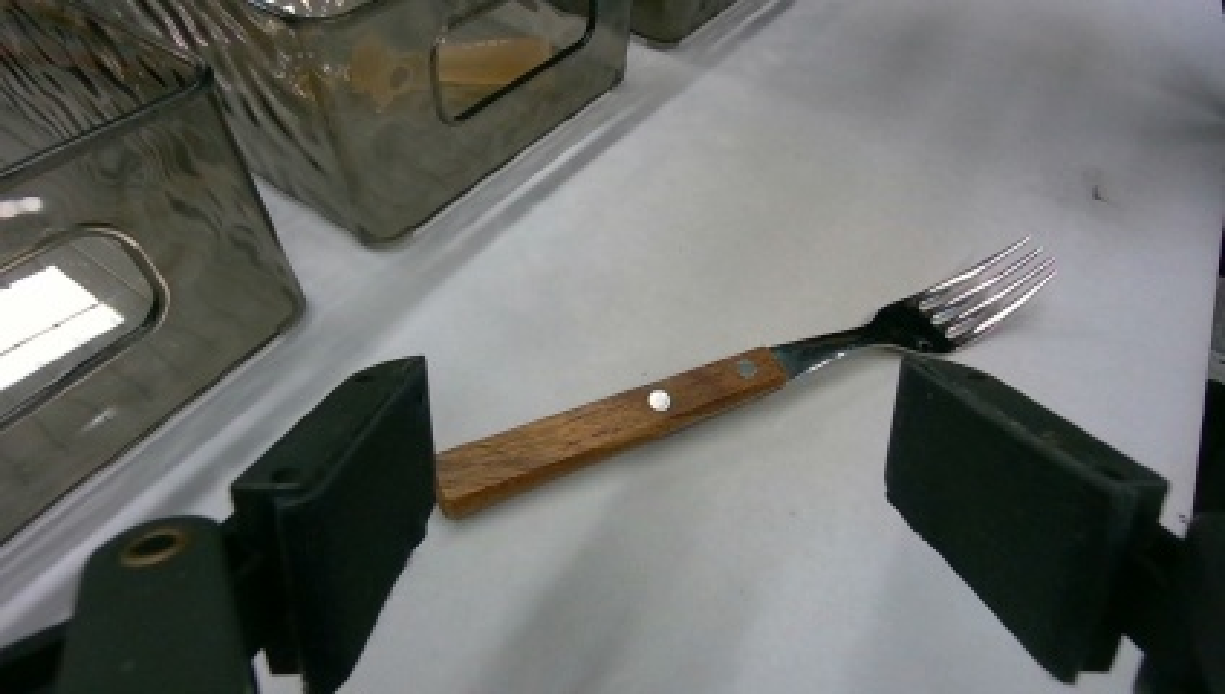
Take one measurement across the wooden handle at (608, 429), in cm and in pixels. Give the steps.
Real size ≈ 1.4 cm
Endpoints: (599, 403), (617, 452)
Size in pixels = sqrt((617 - 599)^2 + (452 - 403)^2) = 52 px
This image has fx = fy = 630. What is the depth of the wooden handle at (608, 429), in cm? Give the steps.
Depth = focal length * real size / size in pixels = 630 * 1.4 / 52 = 17.0 cm
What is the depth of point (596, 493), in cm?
16.2
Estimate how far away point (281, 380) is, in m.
0.178
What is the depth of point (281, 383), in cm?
17.7
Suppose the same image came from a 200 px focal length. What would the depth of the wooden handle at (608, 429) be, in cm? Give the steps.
Depth = focal length * real size / size in pixels = 200 * 1.4 / 52 = 5.4 cm
